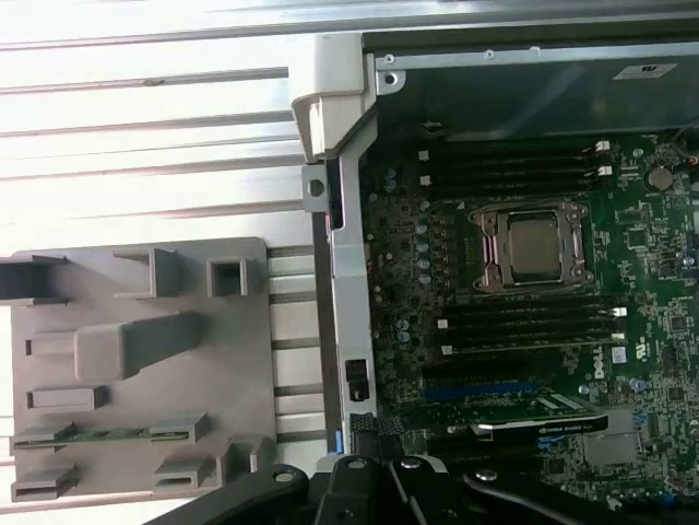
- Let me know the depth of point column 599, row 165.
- around 35.1 centimeters
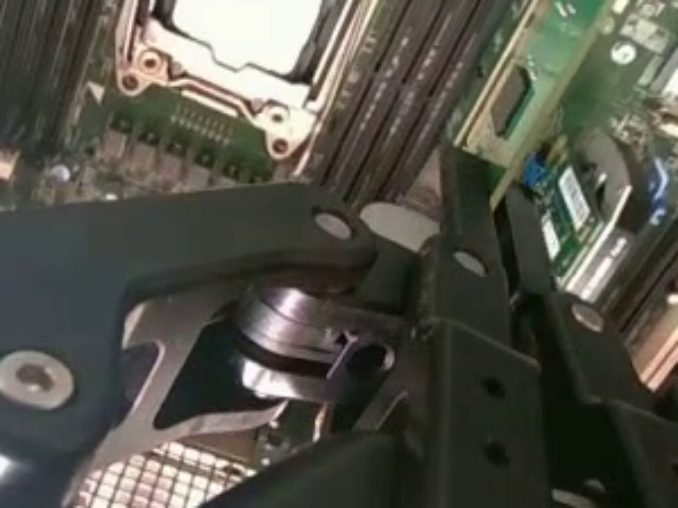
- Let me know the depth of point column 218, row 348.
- around 11.3 centimeters
